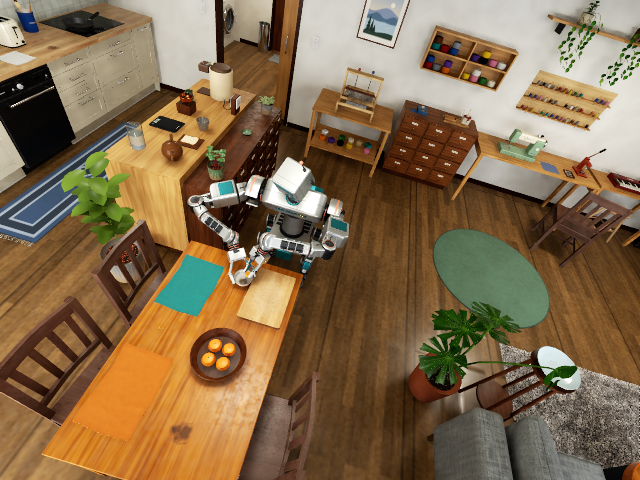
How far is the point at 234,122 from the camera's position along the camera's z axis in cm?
285.3

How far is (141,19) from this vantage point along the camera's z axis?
149.53 inches

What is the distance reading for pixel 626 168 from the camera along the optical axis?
159.18 inches

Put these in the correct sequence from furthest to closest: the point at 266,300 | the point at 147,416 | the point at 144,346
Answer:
the point at 266,300 > the point at 144,346 > the point at 147,416

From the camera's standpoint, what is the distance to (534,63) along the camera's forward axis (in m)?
3.486

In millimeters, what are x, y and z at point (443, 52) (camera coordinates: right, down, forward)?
(1342, -2038, 3481)

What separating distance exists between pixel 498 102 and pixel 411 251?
7.036 feet

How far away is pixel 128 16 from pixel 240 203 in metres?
3.002

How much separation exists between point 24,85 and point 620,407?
224.91 inches

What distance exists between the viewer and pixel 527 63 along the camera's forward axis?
3.499 meters

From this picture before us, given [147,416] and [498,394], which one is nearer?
[147,416]

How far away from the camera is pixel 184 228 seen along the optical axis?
2532 millimetres

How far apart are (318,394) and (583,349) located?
8.592ft

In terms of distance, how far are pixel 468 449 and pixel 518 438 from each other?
0.258 meters

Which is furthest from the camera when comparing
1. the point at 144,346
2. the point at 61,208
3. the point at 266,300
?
the point at 61,208

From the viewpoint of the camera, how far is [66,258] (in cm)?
257.8

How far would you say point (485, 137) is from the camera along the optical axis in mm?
4004

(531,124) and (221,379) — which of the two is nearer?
(221,379)

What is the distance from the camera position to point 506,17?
3267 mm

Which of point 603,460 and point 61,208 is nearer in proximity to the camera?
point 603,460

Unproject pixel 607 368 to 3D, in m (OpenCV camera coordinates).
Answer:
(2.644, 1.182, 2.946)

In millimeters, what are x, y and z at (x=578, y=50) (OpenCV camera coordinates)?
(2686, -1969, 3328)

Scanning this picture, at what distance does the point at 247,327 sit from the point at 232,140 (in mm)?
1647
